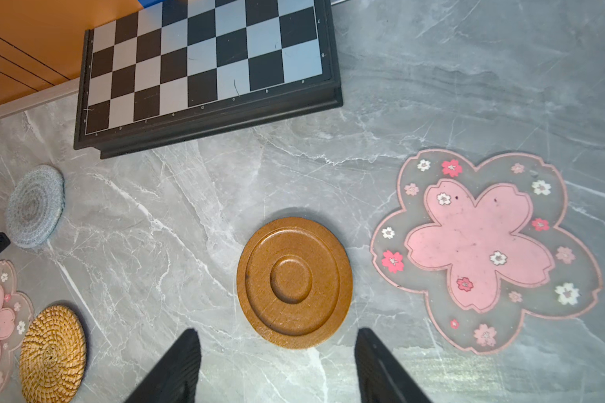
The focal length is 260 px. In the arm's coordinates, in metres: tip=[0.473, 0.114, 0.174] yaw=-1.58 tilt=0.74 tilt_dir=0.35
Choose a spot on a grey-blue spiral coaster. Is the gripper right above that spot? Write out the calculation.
Grey-blue spiral coaster: pixel (36, 200)
Going straight down, the gripper lands at: (325, 288)
Offset right in the picture ≈ -0.393 m
Offset up in the picture ≈ 0.095 m
Picture right, in the arm's axes = (cos(yaw), sin(yaw)) = (cos(-1.58), sin(-1.58)) = (-0.009, -1.000)
Picture up, in the arm's axes = (-sin(yaw), cos(yaw)) = (1.000, -0.009)
Move = offset right × picture right + offset up × picture up = -0.393 × (-0.009, -1.000) + 0.095 × (1.000, -0.009) = (0.099, 0.392) m
Target = tip + move = (0.473, 0.114) + (0.099, 0.392) = (0.572, 0.506) m
Length of the move = √(0.099² + 0.392²) = 0.404 m
Lined up (within 0.02 m)? 0.404 ≥ 0.02, so no
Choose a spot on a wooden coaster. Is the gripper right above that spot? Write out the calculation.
Wooden coaster: pixel (295, 282)
Going straight down, the gripper lands at: (325, 288)
Offset right in the picture ≈ -0.028 m
Offset up in the picture ≈ 0.004 m
Picture right, in the arm's axes = (cos(yaw), sin(yaw)) = (cos(-1.58), sin(-1.58)) = (-0.009, -1.000)
Picture up, in the arm's axes = (-sin(yaw), cos(yaw)) = (1.000, -0.009)
Move = offset right × picture right + offset up × picture up = -0.028 × (-0.009, -1.000) + 0.004 × (1.000, -0.009) = (0.004, 0.028) m
Target = tip + move = (0.473, 0.114) + (0.004, 0.028) = (0.477, 0.142) m
Length of the move = √(0.004² + 0.028²) = 0.028 m
Lined up (within 0.02 m)? 0.028 ≥ 0.02, so no
